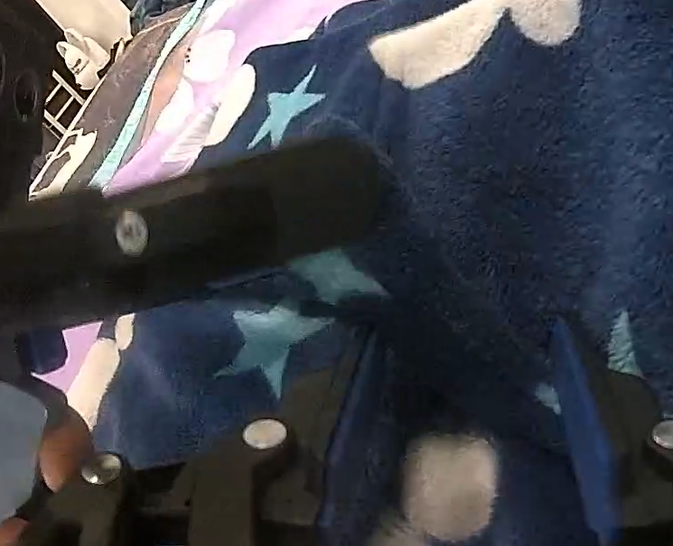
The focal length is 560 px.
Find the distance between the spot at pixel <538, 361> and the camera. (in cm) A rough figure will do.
Roughly 12 cm.
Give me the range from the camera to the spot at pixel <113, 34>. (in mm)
Estimated at 2839 mm.
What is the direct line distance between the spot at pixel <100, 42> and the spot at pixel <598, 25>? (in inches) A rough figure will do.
The distance is about 136 in.
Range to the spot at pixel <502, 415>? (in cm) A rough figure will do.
Roughly 12 cm.
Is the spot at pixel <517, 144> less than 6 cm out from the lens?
no
